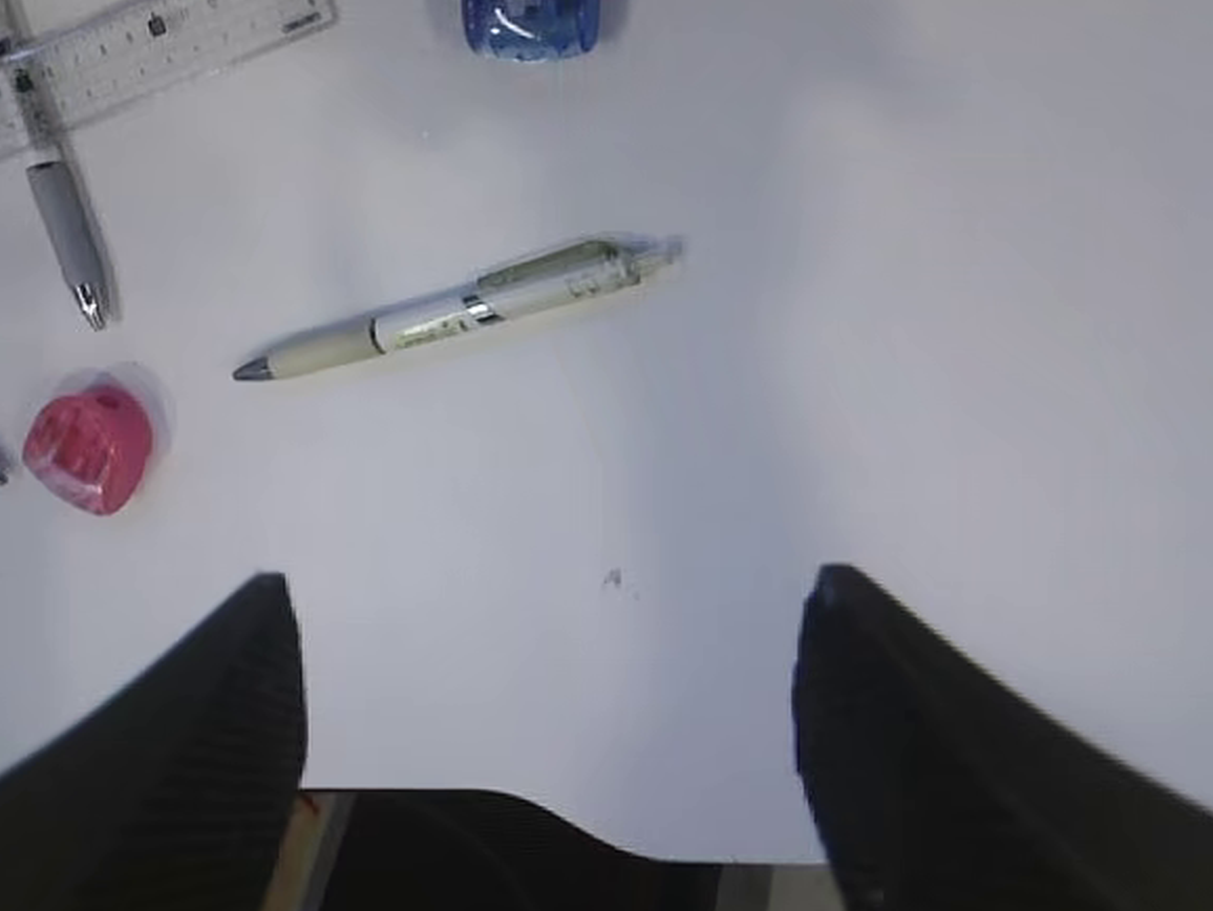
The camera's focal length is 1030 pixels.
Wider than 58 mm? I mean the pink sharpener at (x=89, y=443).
no
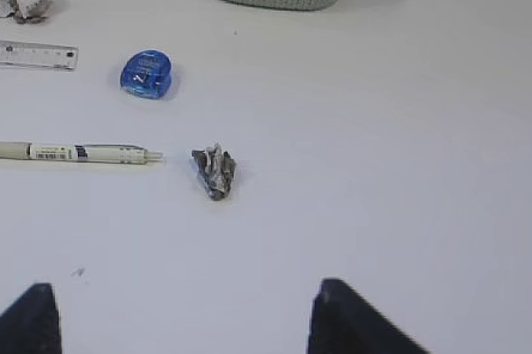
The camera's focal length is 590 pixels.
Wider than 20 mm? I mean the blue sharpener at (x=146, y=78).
yes
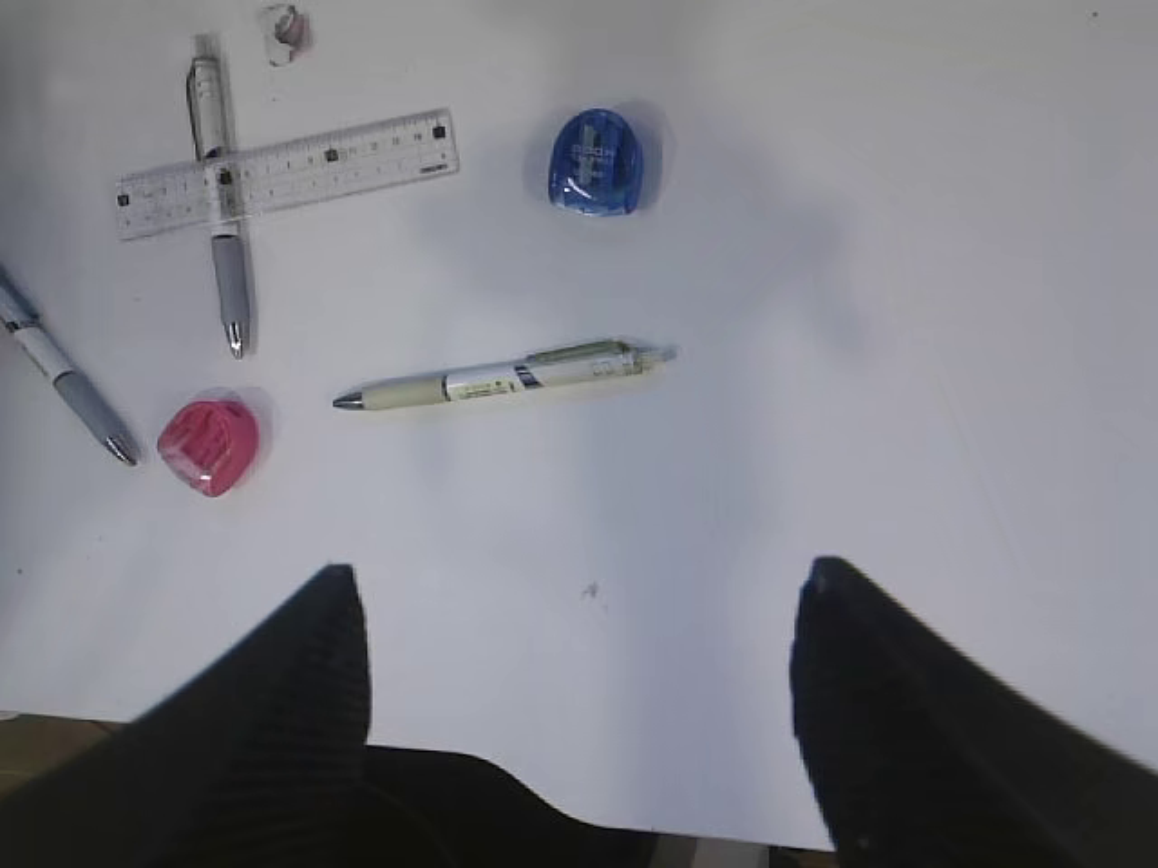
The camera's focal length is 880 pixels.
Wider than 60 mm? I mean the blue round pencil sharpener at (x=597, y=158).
no
